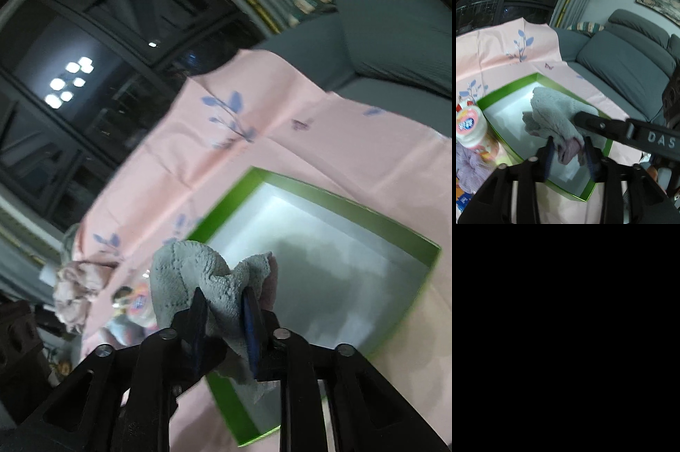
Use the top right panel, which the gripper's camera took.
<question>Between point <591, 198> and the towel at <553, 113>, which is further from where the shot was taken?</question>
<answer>point <591, 198></answer>
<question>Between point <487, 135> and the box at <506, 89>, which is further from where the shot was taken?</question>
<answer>the box at <506, 89></answer>
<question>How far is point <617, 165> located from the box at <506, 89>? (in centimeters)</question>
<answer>About 26.7 centimeters.</answer>
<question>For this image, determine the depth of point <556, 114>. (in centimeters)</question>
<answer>Its depth is about 9.5 centimeters.</answer>
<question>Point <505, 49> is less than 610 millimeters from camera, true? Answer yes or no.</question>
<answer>yes</answer>
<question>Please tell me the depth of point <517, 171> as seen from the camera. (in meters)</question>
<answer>Maybe 0.061 meters.</answer>
